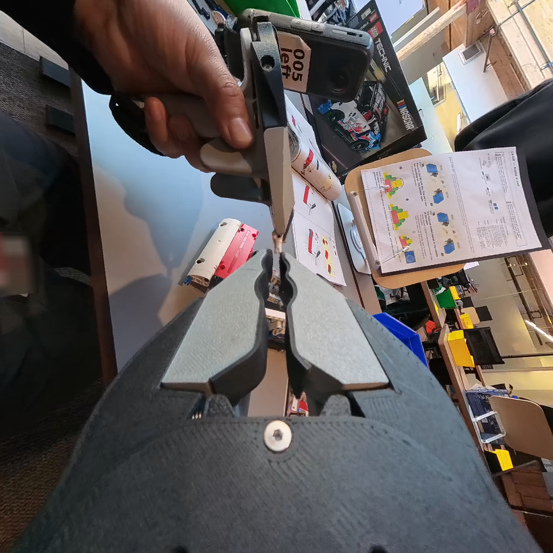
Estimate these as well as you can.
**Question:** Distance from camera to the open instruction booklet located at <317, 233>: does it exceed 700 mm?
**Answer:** no

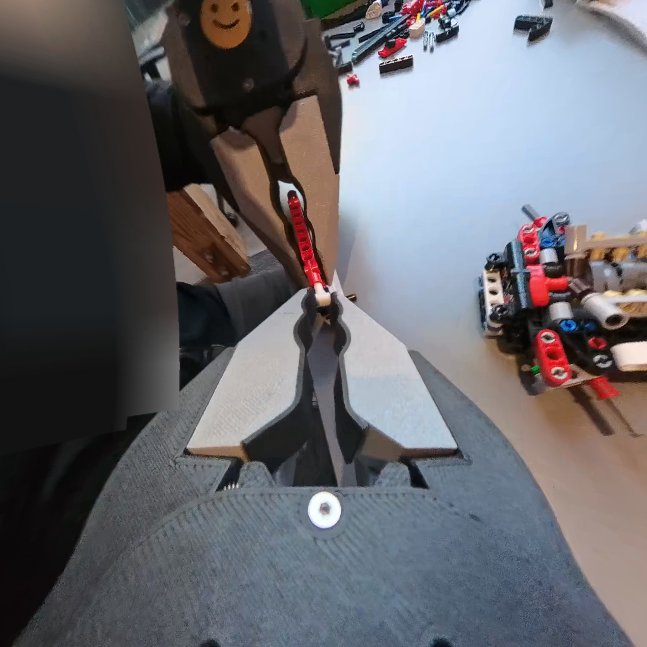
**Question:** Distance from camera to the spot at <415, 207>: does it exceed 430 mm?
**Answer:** no

